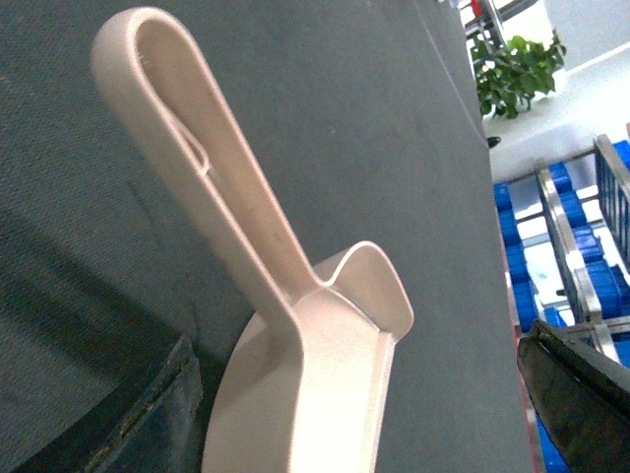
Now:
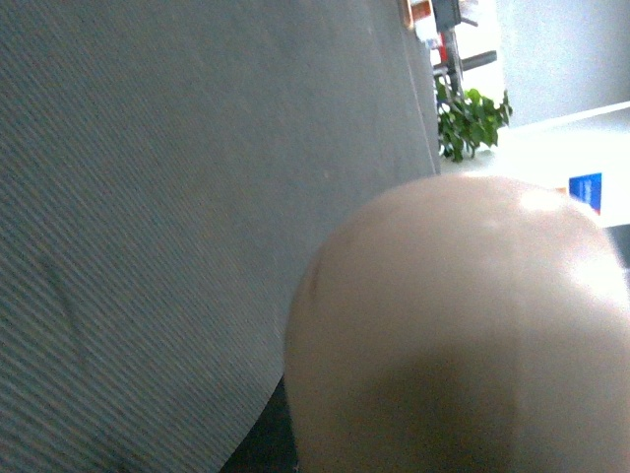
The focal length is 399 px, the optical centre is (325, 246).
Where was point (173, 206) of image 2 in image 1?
hidden
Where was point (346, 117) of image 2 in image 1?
[349, 83]
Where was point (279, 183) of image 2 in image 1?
[285, 138]
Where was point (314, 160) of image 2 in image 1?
[319, 120]
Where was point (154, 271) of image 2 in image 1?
hidden
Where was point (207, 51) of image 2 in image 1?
[209, 47]
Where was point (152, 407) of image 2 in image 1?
[203, 270]
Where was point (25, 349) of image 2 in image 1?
[123, 226]
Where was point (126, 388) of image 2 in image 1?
[185, 257]
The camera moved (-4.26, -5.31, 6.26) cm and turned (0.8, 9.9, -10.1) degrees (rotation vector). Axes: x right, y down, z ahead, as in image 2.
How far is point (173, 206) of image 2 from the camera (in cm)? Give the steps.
Same point in image 1: hidden, so can't triangulate
Estimated depth ≈ 16.0 cm
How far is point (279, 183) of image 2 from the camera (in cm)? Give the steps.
Same point in image 1: (285, 138)
Lens distortion: small
Without the rotation = (285, 138) rotated by (-0.8, -9.9, 10.1) degrees = (234, 129)
Parallax in y = 129 − 183 = -54 px
Pixels from centre = 129 − 246 = -117 px
Depth = (focal length × move down − pixels from centre × move ahead) / parallax = (399 × (-5.31) − (-117) × 6.26) / (-54) = (-2118.69 − (-732.42)) / (-54) = -1386.27 / (-54) = 25.7 cm
